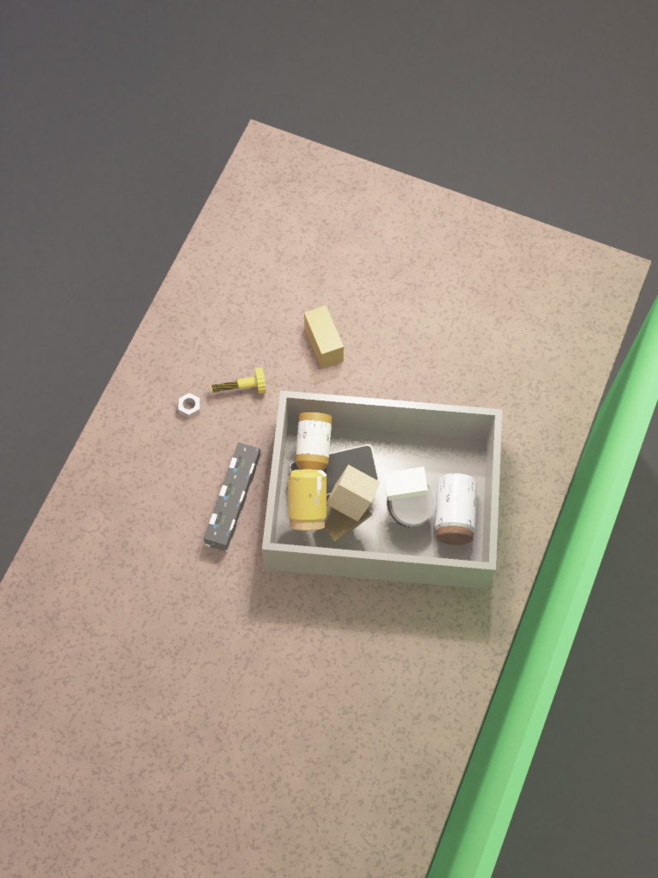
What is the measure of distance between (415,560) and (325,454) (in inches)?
9.90

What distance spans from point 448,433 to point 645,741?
996mm

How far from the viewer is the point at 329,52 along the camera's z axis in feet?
11.778

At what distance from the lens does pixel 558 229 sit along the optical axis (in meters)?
2.531

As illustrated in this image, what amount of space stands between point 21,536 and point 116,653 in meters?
0.921

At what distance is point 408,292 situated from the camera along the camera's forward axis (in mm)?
2471

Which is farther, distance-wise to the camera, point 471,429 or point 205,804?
point 471,429

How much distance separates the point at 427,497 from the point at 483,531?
129mm

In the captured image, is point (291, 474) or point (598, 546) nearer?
point (598, 546)

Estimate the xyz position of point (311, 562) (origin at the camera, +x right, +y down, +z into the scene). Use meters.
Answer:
(-0.031, 0.216, 2.186)

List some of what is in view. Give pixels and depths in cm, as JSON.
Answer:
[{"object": "box", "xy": [353, 493], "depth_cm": 214.2}, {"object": "bolt", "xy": [243, 383], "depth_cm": 235.6}]

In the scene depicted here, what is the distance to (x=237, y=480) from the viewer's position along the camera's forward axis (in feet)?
7.461

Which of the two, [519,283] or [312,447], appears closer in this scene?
[312,447]

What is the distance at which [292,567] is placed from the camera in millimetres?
2220

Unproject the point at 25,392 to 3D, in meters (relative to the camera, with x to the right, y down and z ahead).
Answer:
(-0.769, -0.118, 3.169)

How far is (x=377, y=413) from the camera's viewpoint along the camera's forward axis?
2.280 m

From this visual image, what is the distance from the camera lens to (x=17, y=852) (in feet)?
6.757

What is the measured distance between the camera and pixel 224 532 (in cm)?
223.6
